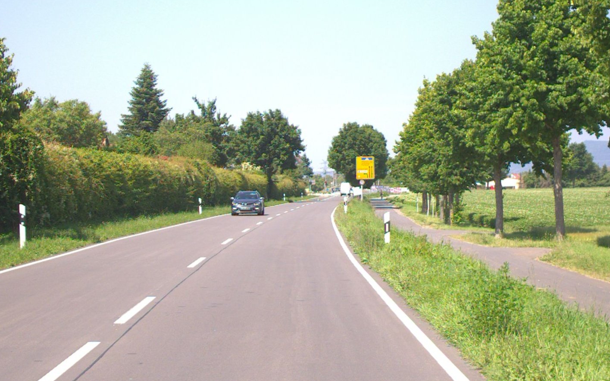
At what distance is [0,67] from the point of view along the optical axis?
124 ft

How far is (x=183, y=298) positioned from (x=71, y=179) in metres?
26.2

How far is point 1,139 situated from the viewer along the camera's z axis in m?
38.6

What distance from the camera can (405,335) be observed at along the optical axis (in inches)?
612

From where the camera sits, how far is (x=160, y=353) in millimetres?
13794

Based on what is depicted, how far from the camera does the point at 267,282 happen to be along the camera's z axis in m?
24.0

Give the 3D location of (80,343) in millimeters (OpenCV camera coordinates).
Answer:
(-2232, 1509, 14666)

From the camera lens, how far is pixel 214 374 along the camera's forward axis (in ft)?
40.0

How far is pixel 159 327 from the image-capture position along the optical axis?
16.2 m

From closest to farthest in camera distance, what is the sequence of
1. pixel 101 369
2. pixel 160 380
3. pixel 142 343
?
1. pixel 160 380
2. pixel 101 369
3. pixel 142 343

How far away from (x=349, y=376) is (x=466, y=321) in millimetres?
3444

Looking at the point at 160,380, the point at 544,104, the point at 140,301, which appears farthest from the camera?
the point at 544,104

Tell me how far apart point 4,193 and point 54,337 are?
1101 inches

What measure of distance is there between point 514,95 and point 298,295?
35662 millimetres

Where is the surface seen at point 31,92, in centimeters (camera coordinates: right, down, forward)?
(-720, -257, 3882)

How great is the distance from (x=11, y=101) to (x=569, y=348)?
27.4 metres

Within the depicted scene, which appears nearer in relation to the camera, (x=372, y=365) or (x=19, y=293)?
(x=372, y=365)

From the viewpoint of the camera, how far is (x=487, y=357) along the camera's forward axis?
12.9 meters

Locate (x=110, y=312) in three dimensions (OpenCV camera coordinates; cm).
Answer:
(-239, 149, 1816)

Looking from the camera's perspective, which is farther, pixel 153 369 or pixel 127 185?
pixel 127 185

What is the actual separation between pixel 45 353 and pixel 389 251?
17.2 meters

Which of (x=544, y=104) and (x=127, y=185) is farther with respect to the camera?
(x=127, y=185)

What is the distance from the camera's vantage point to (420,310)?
18621mm
